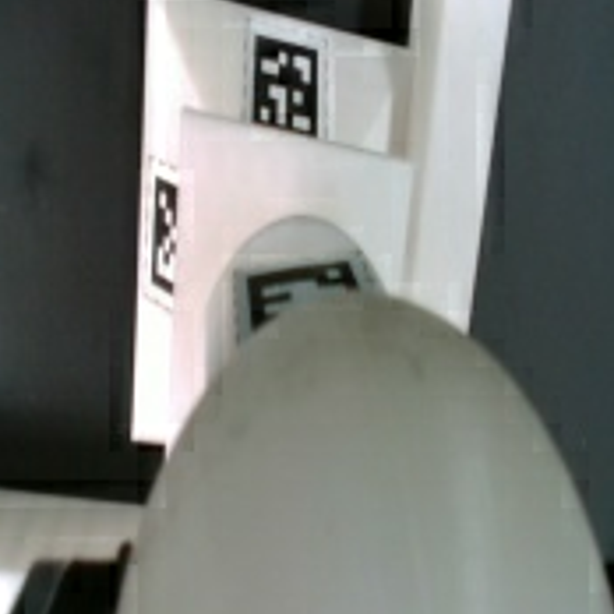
Comparing pixel <185, 139> with pixel <5, 456>, the nearer to the camera is pixel <185, 139>.
The depth of pixel <255, 171> is thirteen centimetres.
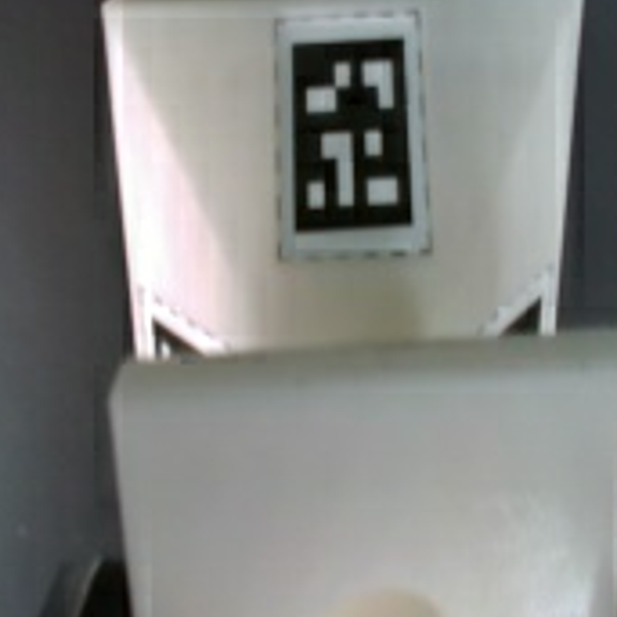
The depth of pixel <99, 279> is thirteen centimetres.
